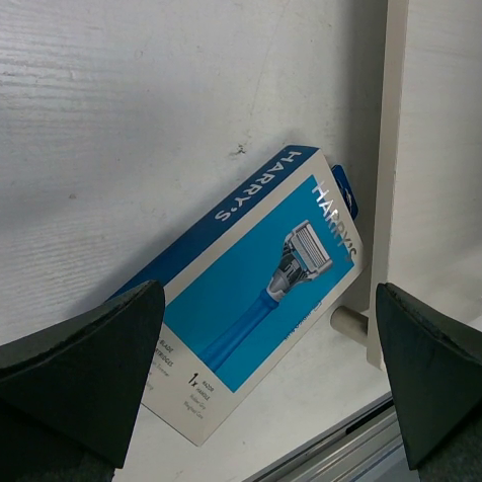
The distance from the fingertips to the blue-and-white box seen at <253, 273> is 11 centimeters.
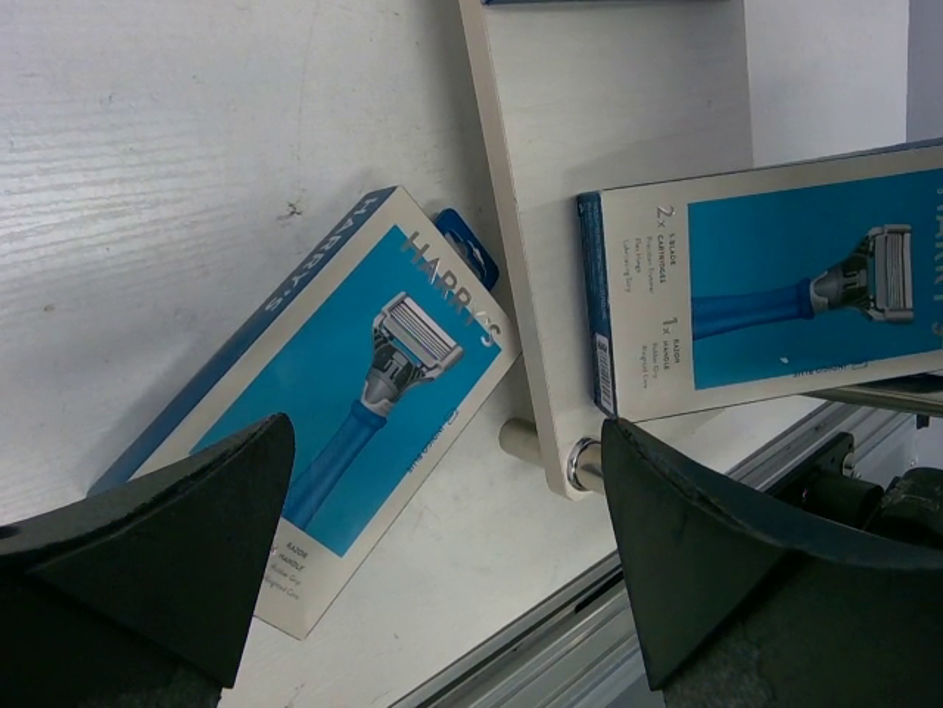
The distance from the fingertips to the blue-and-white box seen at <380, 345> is 13 centimeters.
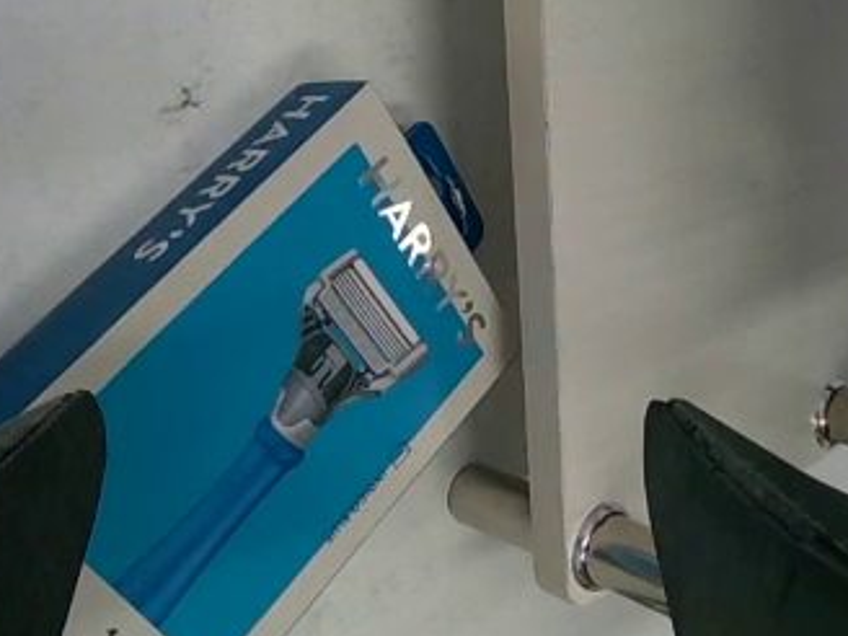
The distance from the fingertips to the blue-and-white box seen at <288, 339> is 14 centimeters.
